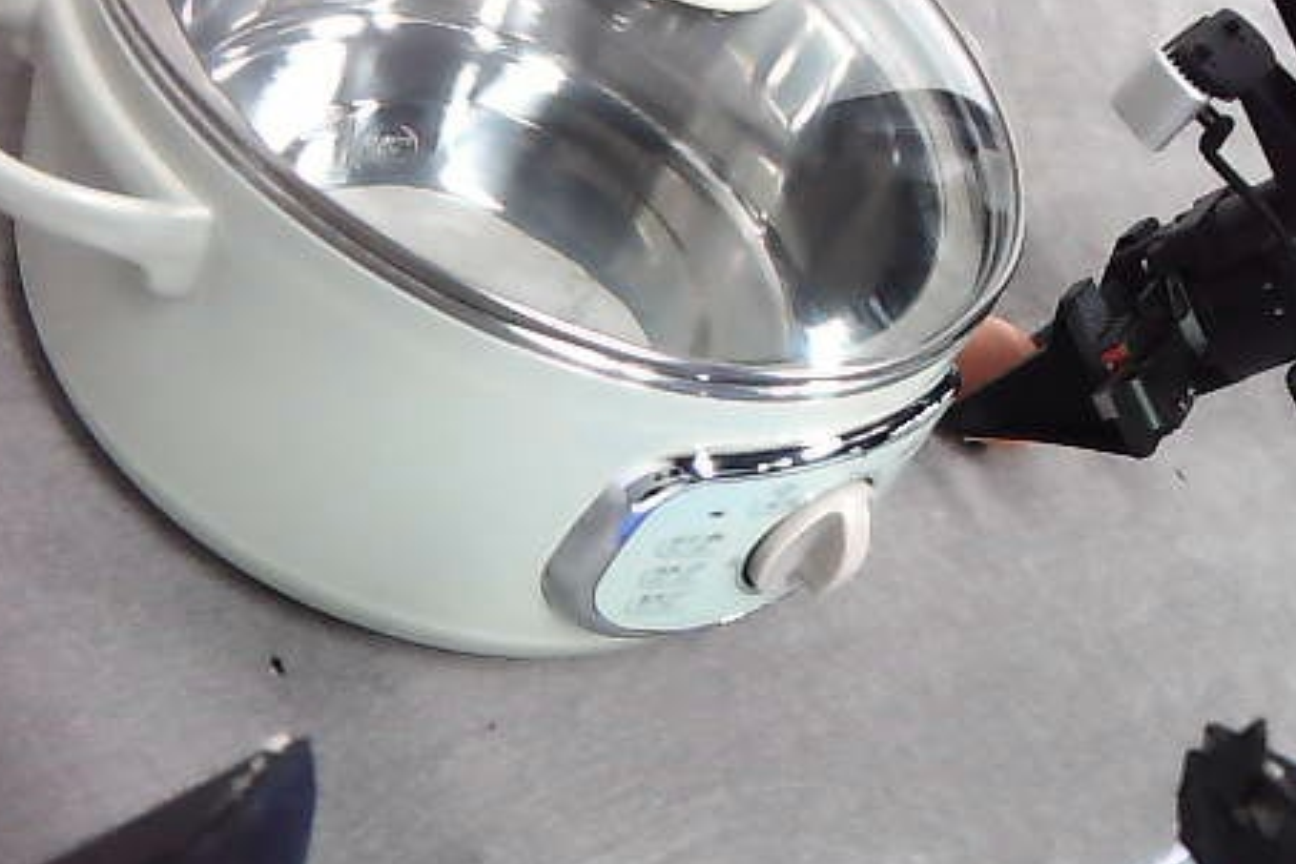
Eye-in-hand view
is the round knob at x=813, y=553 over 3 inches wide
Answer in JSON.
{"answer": false}

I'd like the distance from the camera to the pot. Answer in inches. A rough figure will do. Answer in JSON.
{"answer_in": 17}

